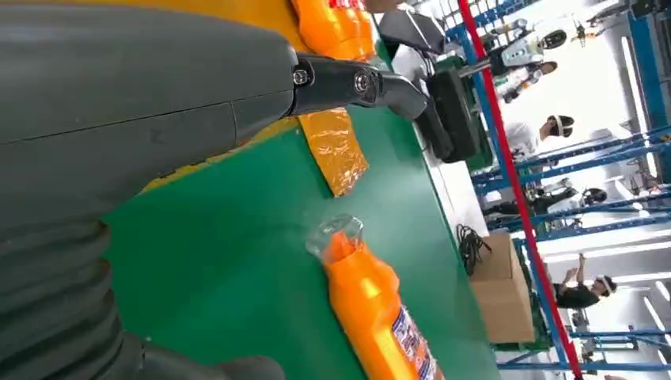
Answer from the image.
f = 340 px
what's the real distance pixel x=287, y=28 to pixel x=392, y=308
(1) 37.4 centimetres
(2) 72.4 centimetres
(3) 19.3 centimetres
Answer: 1
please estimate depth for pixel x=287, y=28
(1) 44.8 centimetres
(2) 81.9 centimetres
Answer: 1
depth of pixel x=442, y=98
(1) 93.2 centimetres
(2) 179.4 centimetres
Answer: 1
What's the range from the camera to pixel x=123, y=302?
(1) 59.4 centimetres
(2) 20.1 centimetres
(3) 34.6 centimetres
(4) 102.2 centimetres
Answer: 2
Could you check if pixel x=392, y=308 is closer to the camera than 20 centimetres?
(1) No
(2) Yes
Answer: 1
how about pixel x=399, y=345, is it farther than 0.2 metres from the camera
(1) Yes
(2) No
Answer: 1
